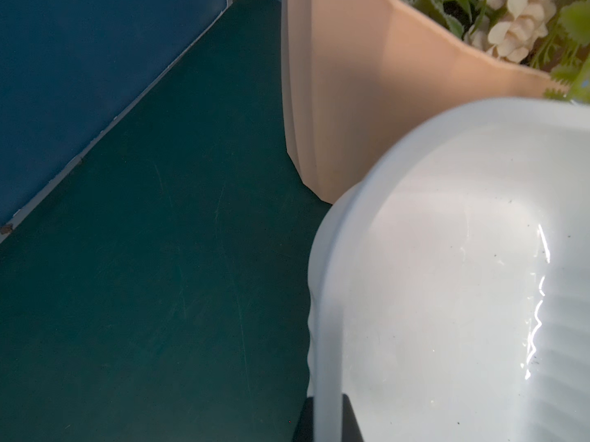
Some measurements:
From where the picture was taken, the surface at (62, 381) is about 20cm away.
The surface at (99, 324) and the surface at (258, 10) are 34cm apart.
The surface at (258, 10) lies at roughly 34cm from the camera.
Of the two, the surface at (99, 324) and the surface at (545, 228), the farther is the surface at (99, 324).
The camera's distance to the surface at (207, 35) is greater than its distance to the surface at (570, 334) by 20cm.
